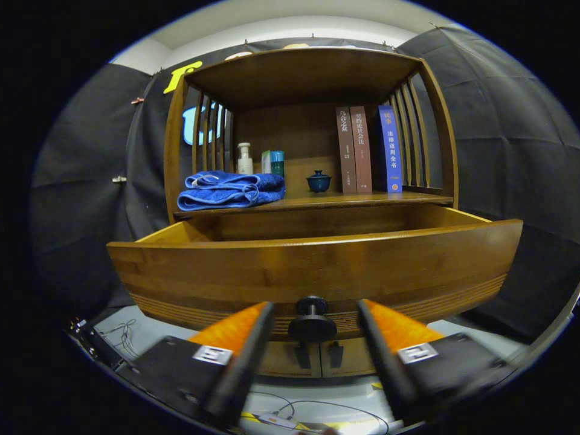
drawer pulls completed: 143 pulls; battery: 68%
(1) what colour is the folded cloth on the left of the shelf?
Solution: the folded cloth is blue.
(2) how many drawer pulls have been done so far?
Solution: 143 drawer pulls have been completed.
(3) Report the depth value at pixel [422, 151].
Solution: About 349 mm
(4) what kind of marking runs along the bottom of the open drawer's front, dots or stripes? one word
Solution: stripes
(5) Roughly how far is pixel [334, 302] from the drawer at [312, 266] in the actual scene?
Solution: About 47 mm
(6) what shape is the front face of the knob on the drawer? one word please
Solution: round
